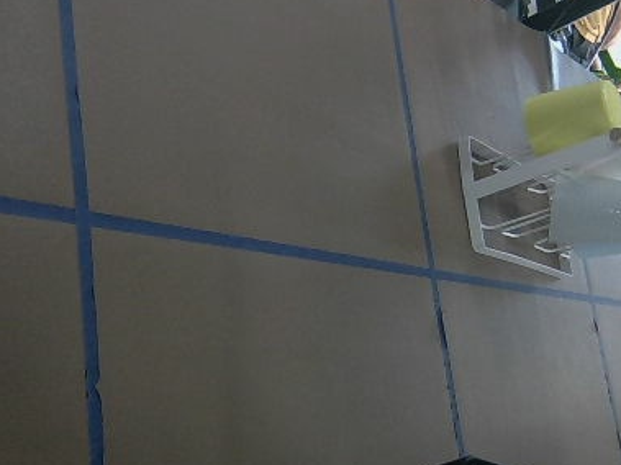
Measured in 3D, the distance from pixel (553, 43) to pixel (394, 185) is 59.4 centimeters.
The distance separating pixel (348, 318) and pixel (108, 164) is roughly 24.4 centimeters.
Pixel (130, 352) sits 45.7 centimeters from the camera.
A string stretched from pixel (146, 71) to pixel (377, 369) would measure 30.4 centimeters.
